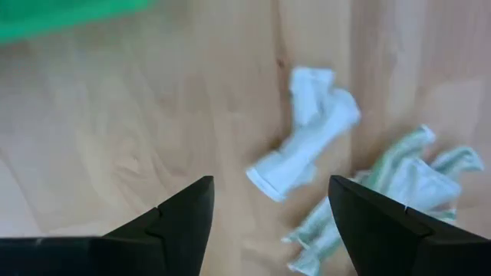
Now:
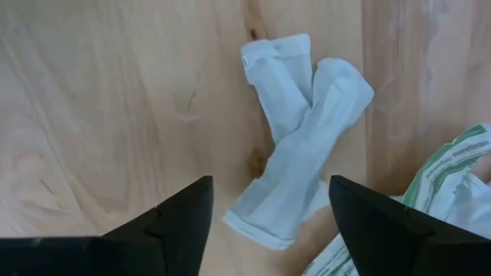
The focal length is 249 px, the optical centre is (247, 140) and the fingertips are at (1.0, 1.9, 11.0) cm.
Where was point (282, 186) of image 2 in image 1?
[293, 159]
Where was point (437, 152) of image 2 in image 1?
[397, 143]
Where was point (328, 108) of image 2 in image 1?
[331, 117]
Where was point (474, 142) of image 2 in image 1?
[420, 137]
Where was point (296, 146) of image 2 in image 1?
[305, 137]
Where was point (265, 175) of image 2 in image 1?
[280, 150]
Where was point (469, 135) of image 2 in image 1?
[417, 133]
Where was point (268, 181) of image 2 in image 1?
[282, 155]
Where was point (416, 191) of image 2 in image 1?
[382, 168]
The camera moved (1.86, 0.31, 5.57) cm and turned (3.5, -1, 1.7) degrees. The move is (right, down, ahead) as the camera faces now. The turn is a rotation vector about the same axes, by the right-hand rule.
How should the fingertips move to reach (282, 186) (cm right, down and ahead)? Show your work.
Match in image 1: (293, 159)
Lens distortion: small, but the shift is too small to rely on once the turn is undone
Depth by eye: about 10.2 cm
Right of the camera = (x - centre x) * depth / focal length = (282 - 247) * 10.2 / 249 = 1.4 cm
Down from the camera = (y - centre y) * depth / focal length = (186 - 140) * 10.2 / 249 = 1.9 cm
From the fingertips = (right, down, depth) - fingertips = (1.4, 1.9, 10.2) - (1.0, 1.9, 11.0) = (0.4, 0.0, -0.8) cm
Would the fingertips close on that exact spot? yes
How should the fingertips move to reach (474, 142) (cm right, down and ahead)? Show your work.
Match in image 1: (420, 137)
Lens distortion: small
Without the rotation = (420, 137) rotated by (-3.5, 1, -1.7) degrees = (427, 147)
Parallax in x = 427 - 474 = -47 px
Pixels from centre = 427 - 247 = 180 px
Depth = (focal length * move right - pixels from centre * move ahead) / parallax = (249 * 1.86 - 180 * 5.57) / (-47) = (463.14 - 1002.6) / (-47) = -539.46 / (-47) = 11.5 cm
Right of the camera = (x - centre x) * depth / focal length = (474 - 247) * 11.5 / 249 = 10.5 cm
Down from the camera = (y - centre y) * depth / focal length = (142 - 140) * 11.5 / 249 = 0.1 cm
From the fingertips = (right, down, depth) - fingertips = (10.5, 0.1, 11.5) - (1.0, 1.9, 11.0) = (9.5, -1.8, 0.5) cm
Would the fingertips close on that exact spot? no
